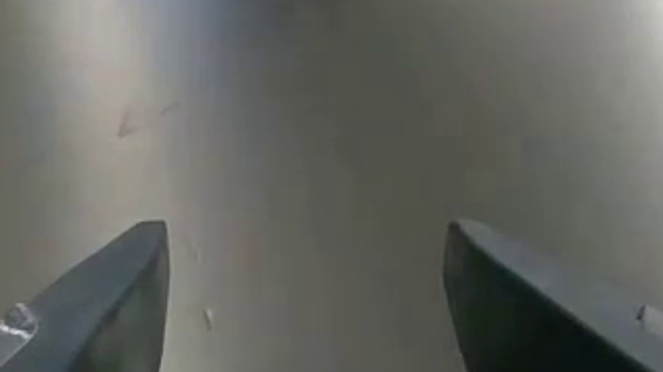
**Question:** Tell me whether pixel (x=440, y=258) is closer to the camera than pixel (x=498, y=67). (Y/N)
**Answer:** Y.

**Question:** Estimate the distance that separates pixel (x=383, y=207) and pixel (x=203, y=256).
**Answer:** Approximately 73 mm.

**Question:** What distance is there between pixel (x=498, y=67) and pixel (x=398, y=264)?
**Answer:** Approximately 109 mm.

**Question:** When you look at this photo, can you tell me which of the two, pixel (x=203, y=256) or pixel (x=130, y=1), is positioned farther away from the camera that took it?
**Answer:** Pixel (x=130, y=1).

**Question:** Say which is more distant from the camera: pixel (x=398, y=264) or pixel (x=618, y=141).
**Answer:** Pixel (x=618, y=141).

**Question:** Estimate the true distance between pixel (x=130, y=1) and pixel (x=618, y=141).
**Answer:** Approximately 225 mm.

